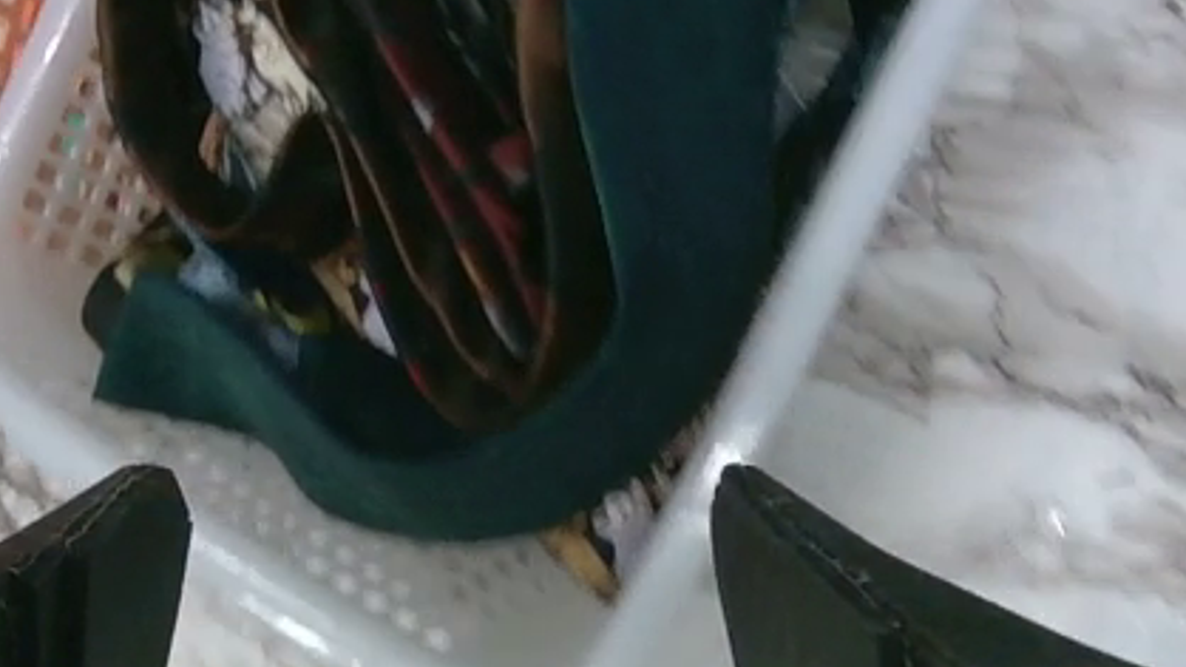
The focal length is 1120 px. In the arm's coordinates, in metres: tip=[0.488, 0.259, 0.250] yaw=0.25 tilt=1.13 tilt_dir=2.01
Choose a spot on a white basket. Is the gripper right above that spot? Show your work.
White basket: pixel (486, 637)
Going straight down, the gripper lands at: (662, 536)
Gap right in the image ≈ -0.054 m
Gap up in the image ≈ -0.023 m
Image right, in the arm's axes = (cos(yaw), sin(yaw)) = (cos(0.25), sin(0.25)) = (0.969, 0.247)
Image up, in the arm's axes = (-sin(yaw), cos(yaw)) = (-0.247, 0.969)
Move = gap right · image right + gap up · image up = -0.054 · (0.969, 0.247) + (-0.023) · (-0.247, 0.969) = (-0.047, -0.036) m
Goal = tip + move = (0.488, 0.259) + (-0.047, -0.036) = (0.441, 0.223) m
Length of the move = √((-0.047)² + (-0.036)²) = 0.059 m
Lined up (within 0.02 m)? 0.059 ≥ 0.02, so no
